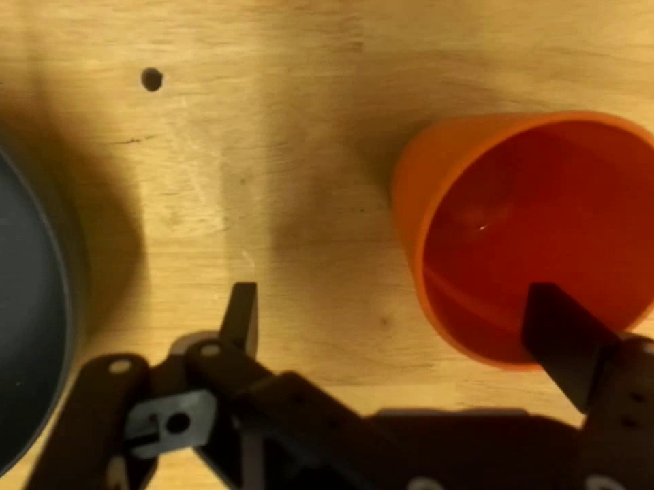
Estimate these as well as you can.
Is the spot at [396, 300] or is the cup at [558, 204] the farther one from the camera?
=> the spot at [396, 300]
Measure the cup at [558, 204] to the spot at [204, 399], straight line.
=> 15cm
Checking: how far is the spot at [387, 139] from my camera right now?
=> 22cm
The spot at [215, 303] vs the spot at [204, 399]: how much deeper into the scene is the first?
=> 13cm
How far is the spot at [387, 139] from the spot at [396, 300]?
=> 8cm
